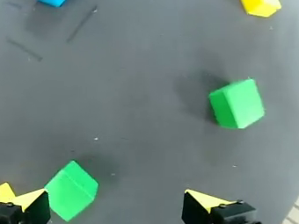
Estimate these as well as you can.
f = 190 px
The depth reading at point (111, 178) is 138 mm.
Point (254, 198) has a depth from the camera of 160 mm.
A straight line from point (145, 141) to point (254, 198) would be 139 mm long.
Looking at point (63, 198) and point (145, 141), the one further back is point (145, 141).
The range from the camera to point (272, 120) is 164 mm.
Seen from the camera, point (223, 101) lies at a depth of 131 mm.
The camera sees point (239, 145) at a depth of 156 mm.
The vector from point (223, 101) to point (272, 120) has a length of 84 mm.
